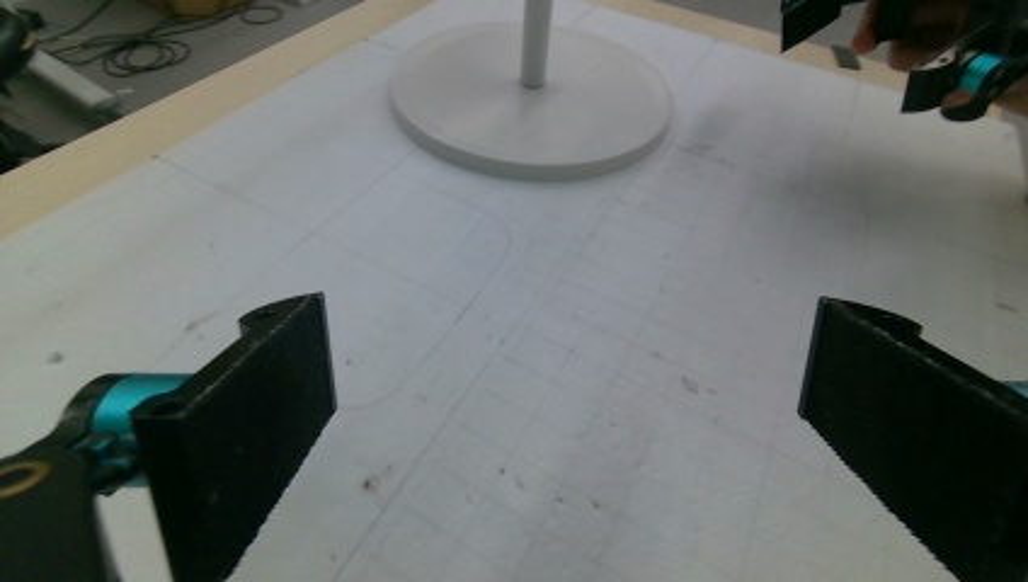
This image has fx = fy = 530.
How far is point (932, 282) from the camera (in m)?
0.298
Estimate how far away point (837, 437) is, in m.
0.086
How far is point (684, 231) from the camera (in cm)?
31.2
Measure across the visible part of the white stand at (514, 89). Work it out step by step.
Real size ≈ 20.3 cm
Edges: (391, 89), (665, 89)
Apparent size = 665 − 391 = 274 px
